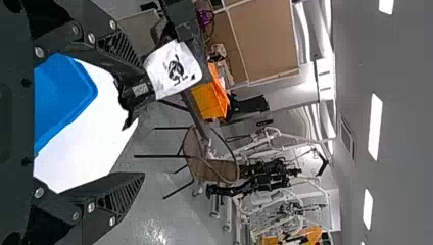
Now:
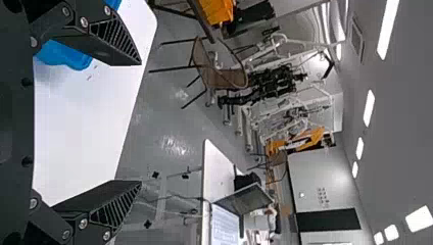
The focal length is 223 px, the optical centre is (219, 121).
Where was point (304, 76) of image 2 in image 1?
[298, 171]
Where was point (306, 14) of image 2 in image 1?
[298, 111]
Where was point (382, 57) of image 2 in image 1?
[374, 158]
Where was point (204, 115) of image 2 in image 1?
[189, 207]
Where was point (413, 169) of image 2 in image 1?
out of view
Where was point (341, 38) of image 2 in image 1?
[332, 135]
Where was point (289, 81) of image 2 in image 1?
[283, 175]
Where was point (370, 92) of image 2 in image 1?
[366, 191]
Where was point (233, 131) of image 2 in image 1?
[220, 225]
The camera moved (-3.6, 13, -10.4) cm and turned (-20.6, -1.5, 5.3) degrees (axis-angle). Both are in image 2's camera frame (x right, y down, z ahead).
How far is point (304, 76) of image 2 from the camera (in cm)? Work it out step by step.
Same point in image 1: (298, 171)
Lens distortion: small
With the camera's turn undone = (298, 171) rotated by (20.6, 1.5, -5.3) degrees = (304, 82)
Parallax in y = 82 − 76 = 6 px, too small to triangulate
Depth ≈ 300.7 cm
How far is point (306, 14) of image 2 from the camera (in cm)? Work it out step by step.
Same point in image 1: (298, 111)
Lens distortion: small
With the camera's turn undone = (298, 111) rotated by (20.6, 1.5, -5.3) degrees = (307, 16)
Parallax in y = 16 − 14 = 2 px, too small to triangulate
Depth ≈ 447.3 cm
